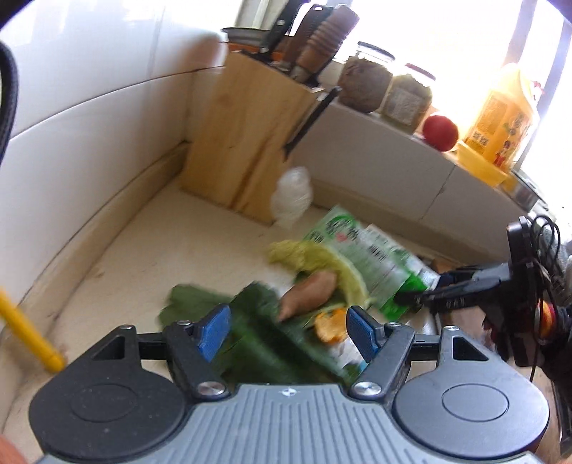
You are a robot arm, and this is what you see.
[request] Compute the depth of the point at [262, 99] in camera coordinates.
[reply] 26.2 cm
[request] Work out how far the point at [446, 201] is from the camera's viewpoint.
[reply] 40.9 cm
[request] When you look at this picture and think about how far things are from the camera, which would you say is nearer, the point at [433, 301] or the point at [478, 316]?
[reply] the point at [433, 301]
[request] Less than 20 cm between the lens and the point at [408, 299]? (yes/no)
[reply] no
